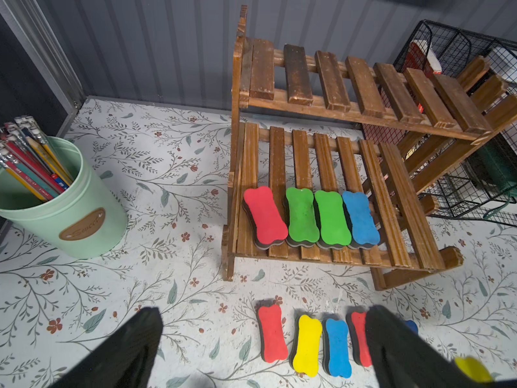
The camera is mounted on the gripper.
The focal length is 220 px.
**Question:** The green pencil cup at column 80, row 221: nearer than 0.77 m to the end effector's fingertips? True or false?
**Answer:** true

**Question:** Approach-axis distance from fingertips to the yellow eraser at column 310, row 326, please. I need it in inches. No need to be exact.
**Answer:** 6 in

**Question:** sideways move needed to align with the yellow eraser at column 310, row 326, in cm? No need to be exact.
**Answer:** right by 8 cm

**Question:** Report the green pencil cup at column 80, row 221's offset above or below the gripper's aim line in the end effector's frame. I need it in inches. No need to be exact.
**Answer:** down by 3 in

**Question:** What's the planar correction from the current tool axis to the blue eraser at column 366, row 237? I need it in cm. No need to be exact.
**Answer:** right by 13 cm / down by 8 cm

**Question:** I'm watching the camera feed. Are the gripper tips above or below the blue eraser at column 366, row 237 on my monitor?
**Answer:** below

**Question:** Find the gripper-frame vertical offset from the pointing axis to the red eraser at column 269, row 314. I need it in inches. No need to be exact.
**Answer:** down by 9 in

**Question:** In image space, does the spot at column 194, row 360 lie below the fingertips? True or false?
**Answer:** true

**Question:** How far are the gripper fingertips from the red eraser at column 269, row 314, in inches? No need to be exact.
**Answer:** 11 in

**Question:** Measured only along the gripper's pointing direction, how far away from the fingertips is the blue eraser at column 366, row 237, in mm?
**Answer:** 153 mm

